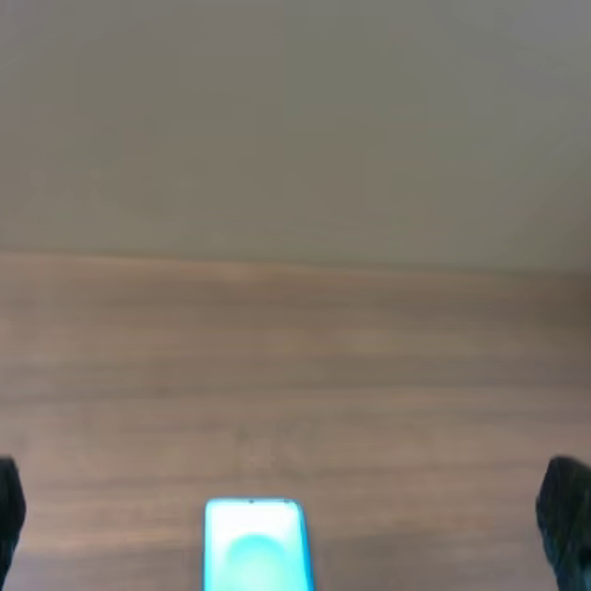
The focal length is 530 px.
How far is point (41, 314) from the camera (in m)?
0.54
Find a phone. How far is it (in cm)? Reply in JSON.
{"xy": [256, 544], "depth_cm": 36.1}
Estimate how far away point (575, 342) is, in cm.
64.3
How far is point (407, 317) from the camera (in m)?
0.64
